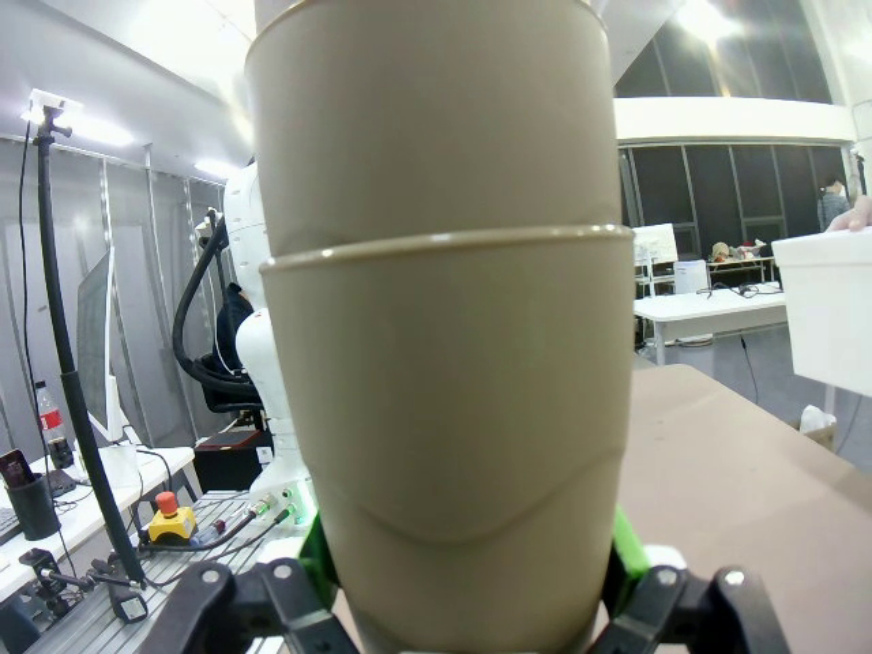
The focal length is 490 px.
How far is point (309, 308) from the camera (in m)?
0.073
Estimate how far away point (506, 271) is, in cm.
6.5
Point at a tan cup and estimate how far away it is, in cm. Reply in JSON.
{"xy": [455, 364], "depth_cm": 6.8}
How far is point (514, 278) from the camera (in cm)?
6.5
